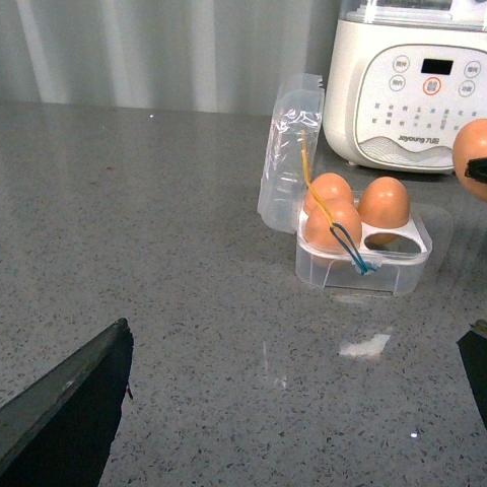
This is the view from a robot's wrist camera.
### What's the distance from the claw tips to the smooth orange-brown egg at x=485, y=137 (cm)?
21.4

